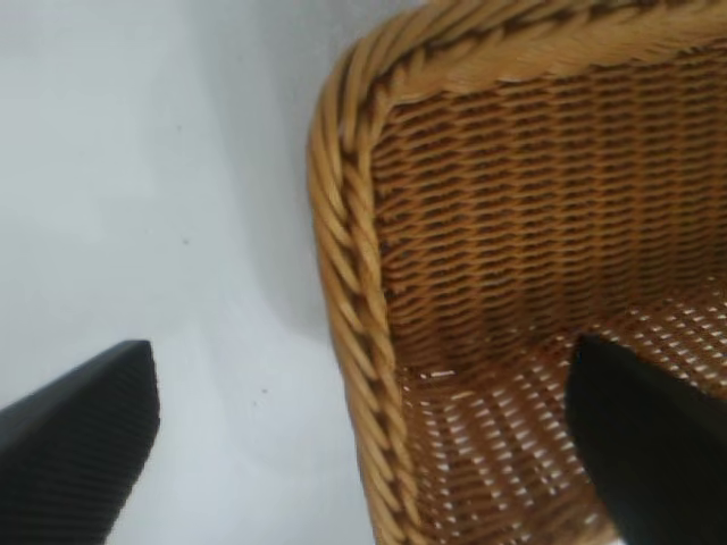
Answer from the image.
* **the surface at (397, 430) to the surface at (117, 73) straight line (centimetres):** 14.8
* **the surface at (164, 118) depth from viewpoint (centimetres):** 20.7
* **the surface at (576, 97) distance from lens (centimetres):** 23.6
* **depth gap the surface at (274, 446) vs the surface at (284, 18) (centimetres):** 5.1
